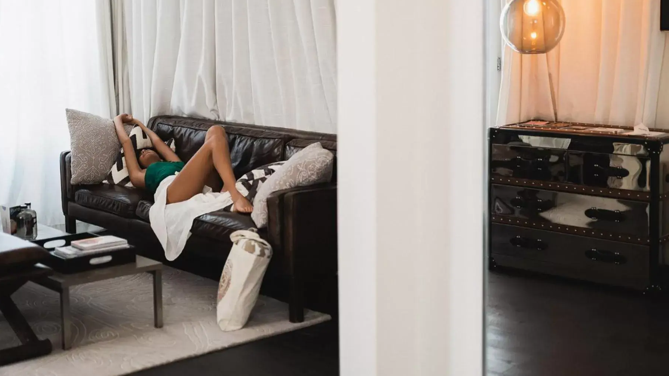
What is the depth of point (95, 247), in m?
3.736
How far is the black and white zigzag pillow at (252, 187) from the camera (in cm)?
441.0
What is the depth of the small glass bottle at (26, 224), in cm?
417.6
